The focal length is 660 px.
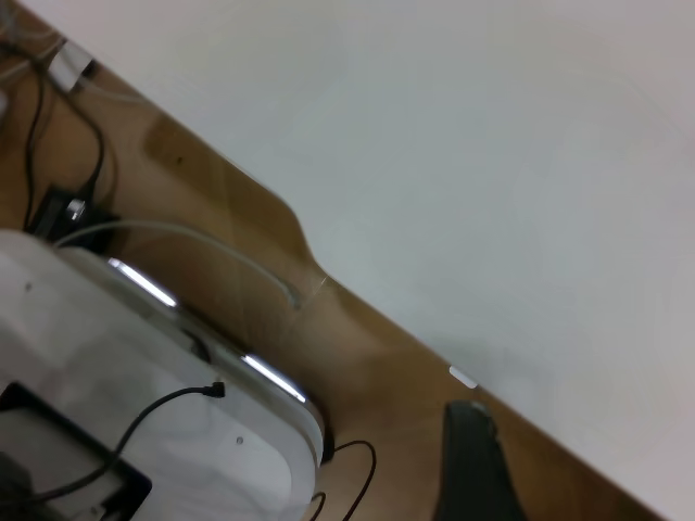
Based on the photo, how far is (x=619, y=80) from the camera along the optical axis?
1.574 ft

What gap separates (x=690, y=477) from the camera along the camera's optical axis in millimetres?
464

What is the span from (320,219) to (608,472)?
0.272 meters

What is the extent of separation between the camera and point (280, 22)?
0.493m

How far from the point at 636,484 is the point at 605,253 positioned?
0.164 meters

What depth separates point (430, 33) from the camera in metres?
0.487

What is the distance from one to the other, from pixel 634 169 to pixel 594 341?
126 millimetres

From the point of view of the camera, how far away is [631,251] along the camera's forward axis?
474 mm

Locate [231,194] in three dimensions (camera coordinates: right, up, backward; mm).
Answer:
(-83, 54, -502)

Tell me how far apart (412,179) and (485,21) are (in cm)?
12.8

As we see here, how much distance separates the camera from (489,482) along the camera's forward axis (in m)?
0.096

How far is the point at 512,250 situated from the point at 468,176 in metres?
0.062

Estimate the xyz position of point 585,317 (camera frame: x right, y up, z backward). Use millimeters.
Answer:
(174, -37, -473)

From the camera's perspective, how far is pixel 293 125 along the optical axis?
0.489m

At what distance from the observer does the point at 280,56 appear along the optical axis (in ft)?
1.614

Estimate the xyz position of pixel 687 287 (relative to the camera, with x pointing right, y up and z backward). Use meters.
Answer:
(0.244, -0.015, -0.471)

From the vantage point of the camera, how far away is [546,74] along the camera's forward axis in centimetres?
48.2

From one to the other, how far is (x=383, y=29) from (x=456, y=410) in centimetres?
41.7
